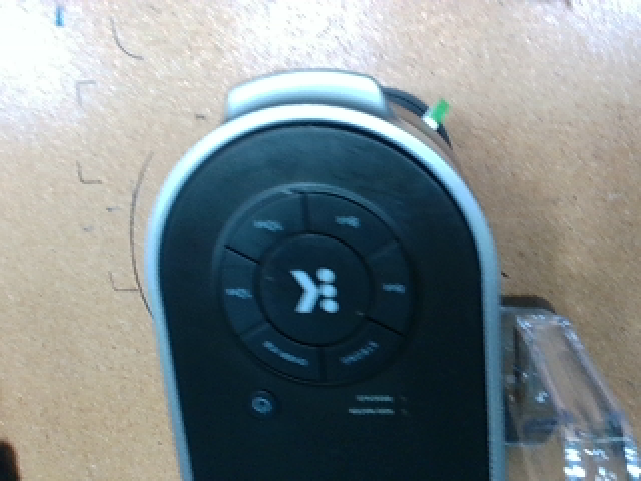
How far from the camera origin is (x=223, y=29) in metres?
0.49

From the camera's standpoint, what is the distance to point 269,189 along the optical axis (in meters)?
0.20

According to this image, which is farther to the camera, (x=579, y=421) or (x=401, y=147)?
(x=579, y=421)

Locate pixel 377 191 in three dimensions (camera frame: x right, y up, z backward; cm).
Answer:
(1.5, 1.5, -19.3)

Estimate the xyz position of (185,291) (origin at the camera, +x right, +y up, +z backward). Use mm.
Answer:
(-51, -18, -214)

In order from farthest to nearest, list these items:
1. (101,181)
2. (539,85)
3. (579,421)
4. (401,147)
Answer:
1. (101,181)
2. (539,85)
3. (579,421)
4. (401,147)

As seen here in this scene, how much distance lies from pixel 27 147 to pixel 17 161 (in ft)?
0.06

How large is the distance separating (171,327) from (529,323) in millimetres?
218

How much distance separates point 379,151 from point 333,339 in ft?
0.22

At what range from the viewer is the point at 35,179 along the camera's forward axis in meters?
0.55

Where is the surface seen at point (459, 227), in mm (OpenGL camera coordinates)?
(41, 4, -193)

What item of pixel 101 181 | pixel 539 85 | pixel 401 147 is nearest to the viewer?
pixel 401 147

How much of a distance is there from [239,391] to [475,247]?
0.322ft

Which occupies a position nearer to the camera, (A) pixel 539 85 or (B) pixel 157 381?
(A) pixel 539 85

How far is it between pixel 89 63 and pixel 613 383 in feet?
1.68

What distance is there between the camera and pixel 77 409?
60.1cm

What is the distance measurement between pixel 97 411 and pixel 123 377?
0.05m

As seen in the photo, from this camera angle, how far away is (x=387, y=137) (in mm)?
189

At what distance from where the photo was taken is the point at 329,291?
204mm

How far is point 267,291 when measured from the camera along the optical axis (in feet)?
0.68

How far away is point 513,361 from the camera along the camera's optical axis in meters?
0.37

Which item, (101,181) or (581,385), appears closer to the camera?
(581,385)

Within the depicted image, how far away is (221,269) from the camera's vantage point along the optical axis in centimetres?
20.8
